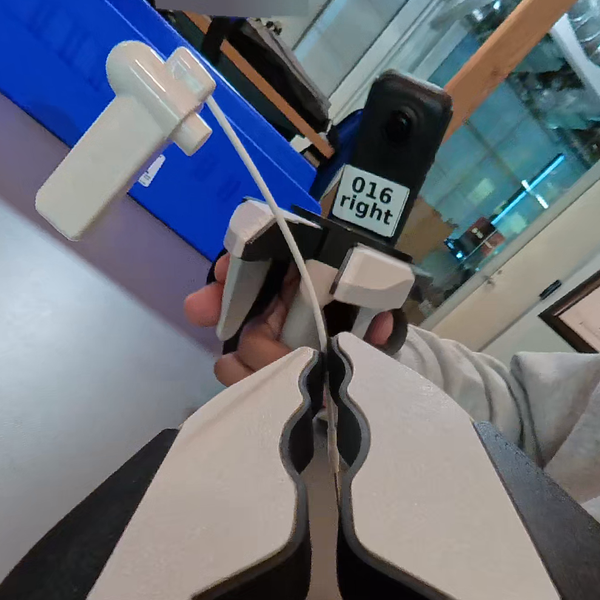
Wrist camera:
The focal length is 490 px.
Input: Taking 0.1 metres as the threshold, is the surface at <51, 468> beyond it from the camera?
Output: yes
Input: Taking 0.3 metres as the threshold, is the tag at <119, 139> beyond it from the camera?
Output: no
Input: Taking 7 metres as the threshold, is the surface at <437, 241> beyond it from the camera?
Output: no
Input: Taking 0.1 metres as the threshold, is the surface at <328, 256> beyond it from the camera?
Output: yes
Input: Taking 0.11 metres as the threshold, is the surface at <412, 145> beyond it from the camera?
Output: yes
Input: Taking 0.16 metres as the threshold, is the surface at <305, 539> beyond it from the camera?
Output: no
